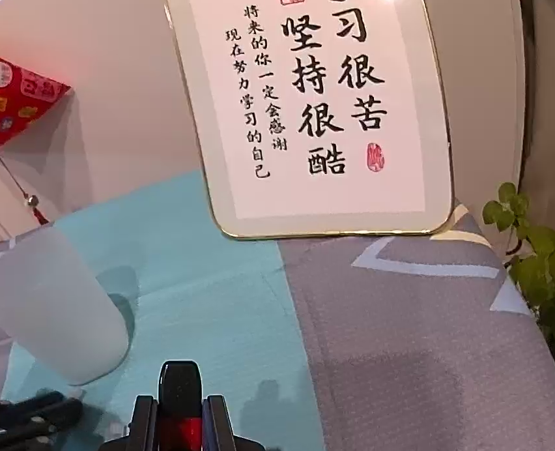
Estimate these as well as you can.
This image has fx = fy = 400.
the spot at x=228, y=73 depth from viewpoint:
29.4 cm
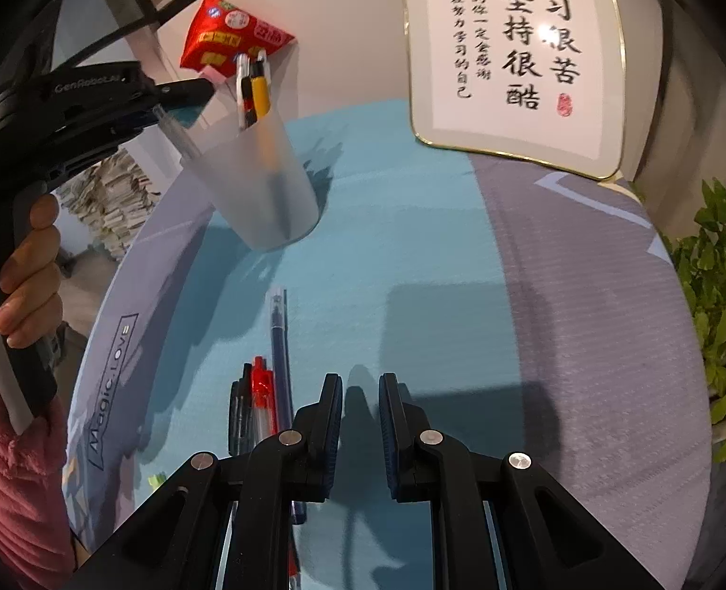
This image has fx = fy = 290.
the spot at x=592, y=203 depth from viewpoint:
16.4 cm
